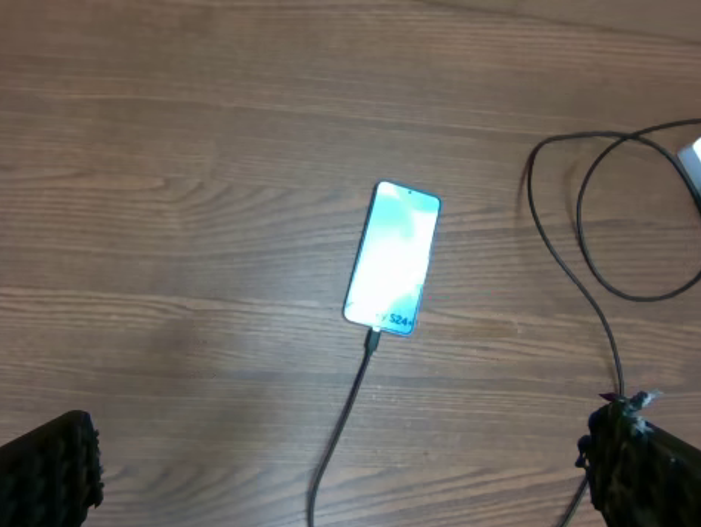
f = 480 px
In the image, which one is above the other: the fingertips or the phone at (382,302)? the phone at (382,302)
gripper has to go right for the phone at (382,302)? yes
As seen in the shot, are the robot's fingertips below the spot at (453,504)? no
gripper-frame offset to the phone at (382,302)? 5.5 cm right, 18.3 cm down, 36.6 cm forward
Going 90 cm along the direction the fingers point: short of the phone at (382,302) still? no
